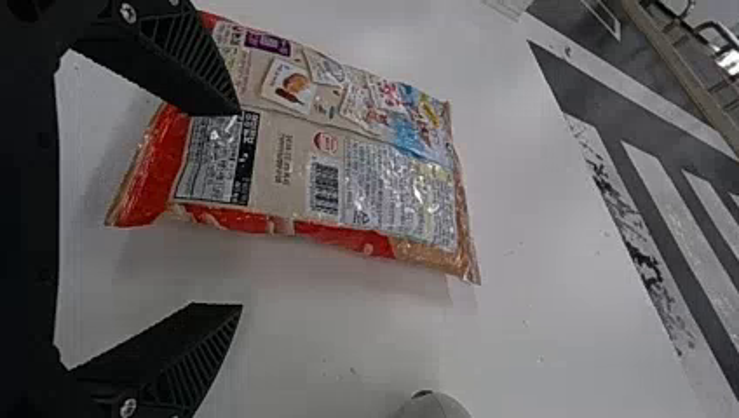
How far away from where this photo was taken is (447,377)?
24.4 centimetres

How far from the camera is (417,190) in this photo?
0.26 m

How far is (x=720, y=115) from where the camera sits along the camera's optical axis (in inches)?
203.68

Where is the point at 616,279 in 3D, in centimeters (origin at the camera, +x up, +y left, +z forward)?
(-7.8, -25.9, 40.5)

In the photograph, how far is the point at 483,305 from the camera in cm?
29.1

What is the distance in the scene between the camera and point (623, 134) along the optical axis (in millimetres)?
3074

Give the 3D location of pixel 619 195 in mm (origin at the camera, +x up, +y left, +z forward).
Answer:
(74, -1569, 2416)

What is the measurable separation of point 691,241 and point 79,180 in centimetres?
341.1

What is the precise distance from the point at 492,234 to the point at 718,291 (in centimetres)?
302.6

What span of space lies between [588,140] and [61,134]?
298.2cm

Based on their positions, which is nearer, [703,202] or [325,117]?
[325,117]

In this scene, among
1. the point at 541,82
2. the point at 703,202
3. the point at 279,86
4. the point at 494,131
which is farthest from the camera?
the point at 703,202

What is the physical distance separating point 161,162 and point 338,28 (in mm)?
264

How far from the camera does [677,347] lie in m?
1.85

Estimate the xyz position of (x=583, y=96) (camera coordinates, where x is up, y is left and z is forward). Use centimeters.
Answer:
(90.0, -168.2, 304.9)

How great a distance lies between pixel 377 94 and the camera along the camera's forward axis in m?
0.28

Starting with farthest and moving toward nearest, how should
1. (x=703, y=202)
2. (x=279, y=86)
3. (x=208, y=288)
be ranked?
1. (x=703, y=202)
2. (x=279, y=86)
3. (x=208, y=288)

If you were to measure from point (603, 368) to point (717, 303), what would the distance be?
2.80m

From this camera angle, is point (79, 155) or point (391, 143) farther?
point (391, 143)

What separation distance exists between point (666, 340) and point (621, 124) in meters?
3.43

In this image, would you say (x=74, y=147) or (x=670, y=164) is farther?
(x=670, y=164)

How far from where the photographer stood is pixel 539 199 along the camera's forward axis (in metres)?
0.41

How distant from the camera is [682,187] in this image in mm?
3166
